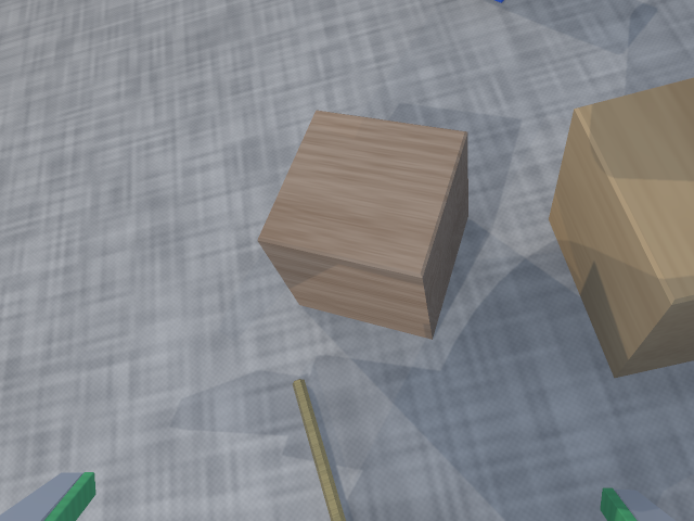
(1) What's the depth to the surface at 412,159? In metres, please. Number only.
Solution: 0.126
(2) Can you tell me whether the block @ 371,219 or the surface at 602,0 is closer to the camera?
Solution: block @ 371,219
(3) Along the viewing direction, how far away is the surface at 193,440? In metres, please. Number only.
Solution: 0.144
